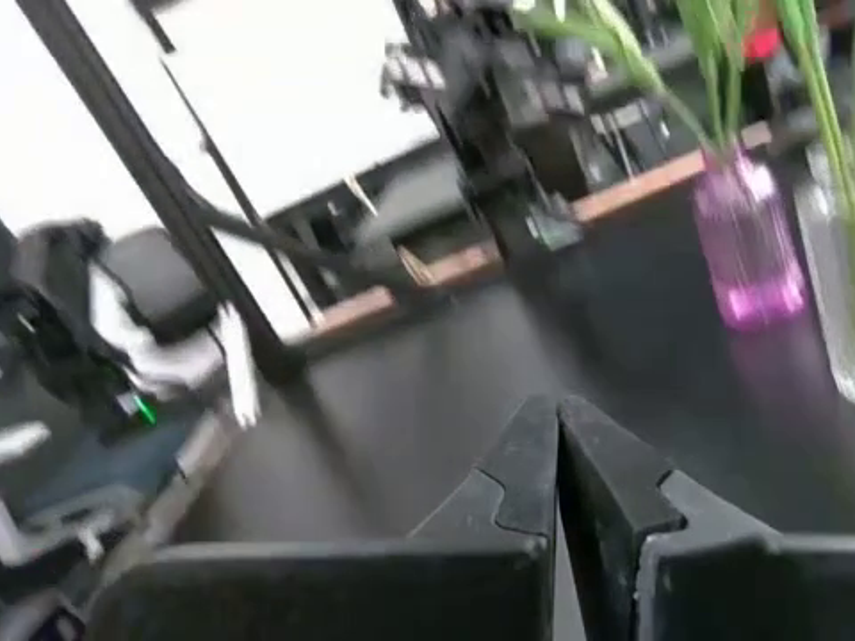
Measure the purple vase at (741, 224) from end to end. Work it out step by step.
Actual size: about 12.1 cm
Edge pixels: (725, 162), (769, 323)
Apparent size = sqrt((769 - 725)^2 + (323 - 162)^2) = 167 px
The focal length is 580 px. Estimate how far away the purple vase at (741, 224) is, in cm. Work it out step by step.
Depth = focal length * actual size / apparent size = 580 * 12.1 / 167 = 42.0 cm
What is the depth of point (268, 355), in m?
0.76
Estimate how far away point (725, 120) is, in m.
0.40
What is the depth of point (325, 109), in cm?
312.0
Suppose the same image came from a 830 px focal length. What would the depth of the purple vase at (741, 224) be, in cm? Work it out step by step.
Depth = focal length * actual size / apparent size = 830 * 12.1 / 167 = 60.1 cm
